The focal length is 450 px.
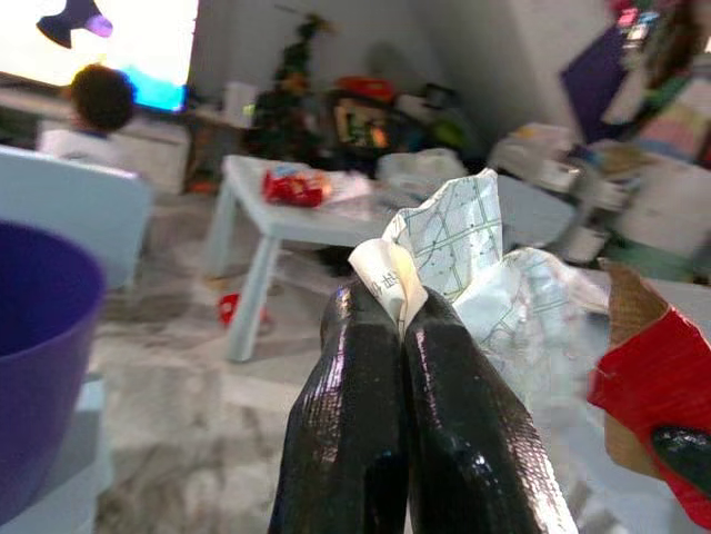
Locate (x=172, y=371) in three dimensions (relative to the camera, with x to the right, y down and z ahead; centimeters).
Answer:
(-48.9, 27.9, 117.5)

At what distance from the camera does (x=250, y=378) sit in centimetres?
123.8

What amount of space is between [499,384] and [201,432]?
1.11 meters

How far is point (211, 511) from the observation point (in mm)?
896

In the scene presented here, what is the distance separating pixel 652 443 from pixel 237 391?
3.664 feet

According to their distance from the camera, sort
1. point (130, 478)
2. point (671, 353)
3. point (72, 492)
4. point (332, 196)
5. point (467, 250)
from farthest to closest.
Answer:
point (332, 196), point (130, 478), point (72, 492), point (671, 353), point (467, 250)

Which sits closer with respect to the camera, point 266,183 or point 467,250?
point 467,250

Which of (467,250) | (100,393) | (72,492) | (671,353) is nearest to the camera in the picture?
(467,250)

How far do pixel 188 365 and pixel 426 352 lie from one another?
1261mm

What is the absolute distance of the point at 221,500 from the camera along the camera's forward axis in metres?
0.92

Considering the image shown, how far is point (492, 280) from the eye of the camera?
12.2cm

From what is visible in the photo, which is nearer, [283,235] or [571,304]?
[571,304]

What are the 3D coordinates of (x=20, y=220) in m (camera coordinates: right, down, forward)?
(-0.478, -0.061, 0.634)

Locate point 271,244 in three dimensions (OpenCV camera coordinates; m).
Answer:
(-0.222, -0.050, 1.136)

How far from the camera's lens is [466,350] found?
68 millimetres

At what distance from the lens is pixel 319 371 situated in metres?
0.07

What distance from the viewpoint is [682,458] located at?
0.625 ft

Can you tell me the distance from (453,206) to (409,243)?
17 mm

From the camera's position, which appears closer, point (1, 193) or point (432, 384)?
point (432, 384)

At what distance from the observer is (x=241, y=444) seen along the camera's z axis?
1.05 metres

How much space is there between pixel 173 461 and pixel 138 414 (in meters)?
0.15

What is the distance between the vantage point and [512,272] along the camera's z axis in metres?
0.13

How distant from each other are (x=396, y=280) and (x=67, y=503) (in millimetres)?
699
